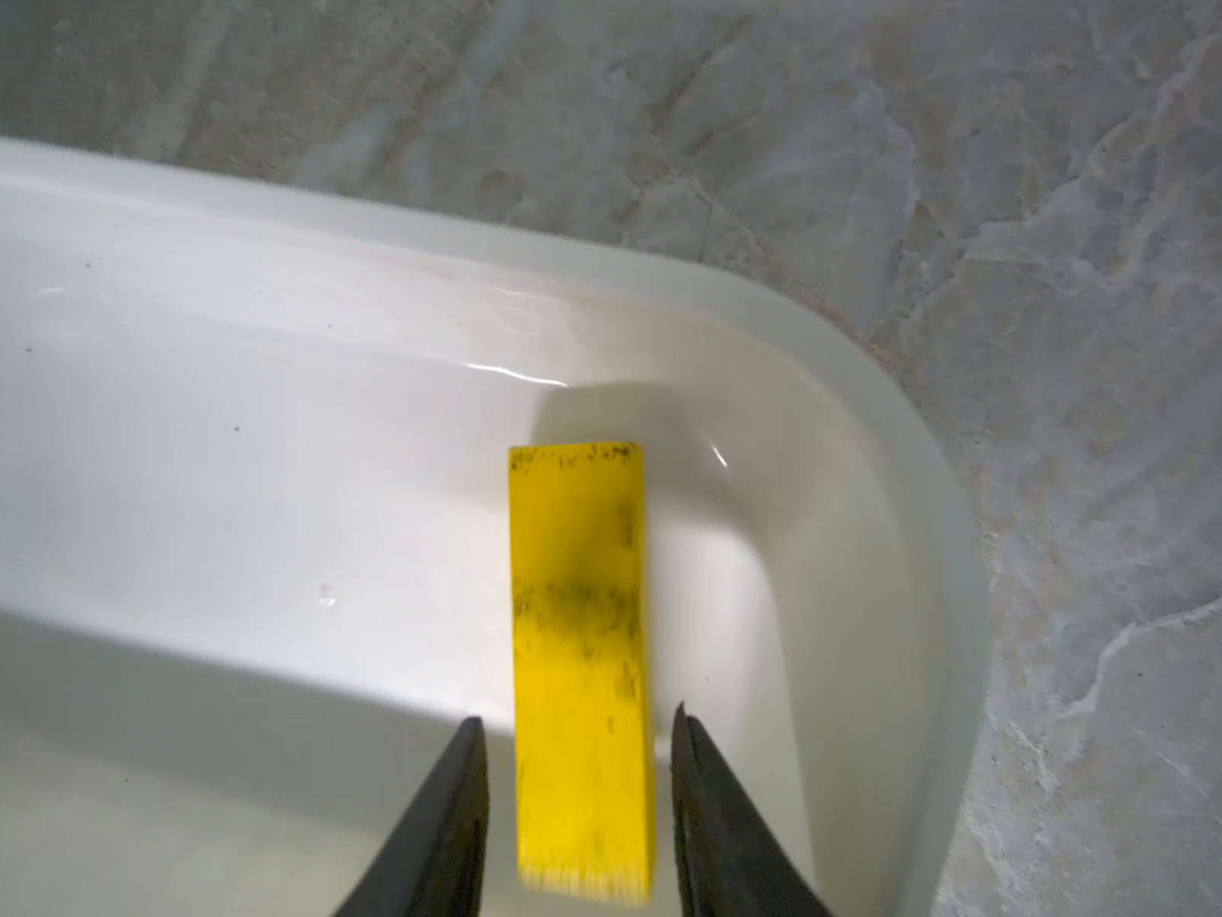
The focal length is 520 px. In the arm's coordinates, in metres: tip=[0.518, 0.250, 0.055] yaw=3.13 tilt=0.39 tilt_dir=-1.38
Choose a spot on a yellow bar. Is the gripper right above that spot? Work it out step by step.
Yellow bar: pixel (580, 604)
Going straight down, the gripper lands at: (576, 702)
Gap right in the picture ≈ 0.001 m
Gap up in the picture ≈ 0.020 m
Picture right, in the arm's axes = (cos(yaw), sin(yaw)) = (cos(3.13), sin(3.13)) = (-1.000, 0.012)
Picture up, in the arm's axes = (-sin(yaw), cos(yaw)) = (-0.012, -1.000)
Move = gap right * picture right + gap up * picture up = 0.001 * (-1.000, 0.012) + 0.020 * (-0.012, -1.000) = (-0.001, -0.020) m
New position = tip + move = (0.518, 0.250) + (-0.001, -0.020) = (0.517, 0.230) m
Distance to move = sqrt((-0.001)^2 + (-0.020)^2) = 0.02002 m
Lined up (within 0.02 m)? 0.02002 >= 0.02, so no
